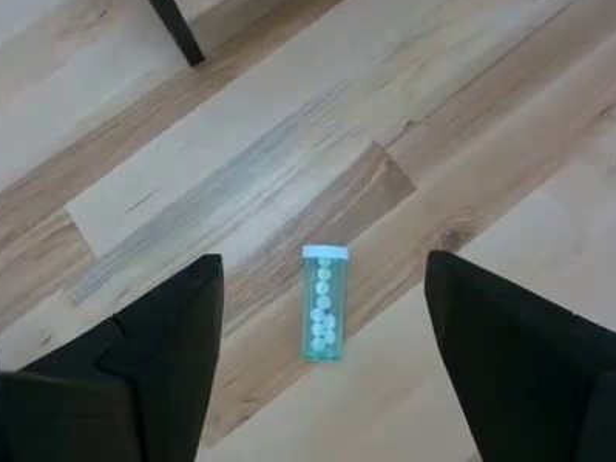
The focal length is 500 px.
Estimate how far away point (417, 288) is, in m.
0.295
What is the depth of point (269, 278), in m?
0.304
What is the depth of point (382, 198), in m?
0.310
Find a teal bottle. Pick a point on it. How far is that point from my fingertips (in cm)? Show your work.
Where the fingertips would meet: at (324, 276), depth ≈ 11.0 cm
Teal bottle: at (321, 311), depth ≈ 28.5 cm
Forward = object depth − fingertip depth = 28.5 − 11.0 = 17.5 cm
Right of the fingertips ≈ 1.5 cm
Down from the fingertips ≈ 5.1 cm
Total distance = √(forward² + right² + down²) = √(17.5² + 1.5² + 5.1²) = 18.3 cm
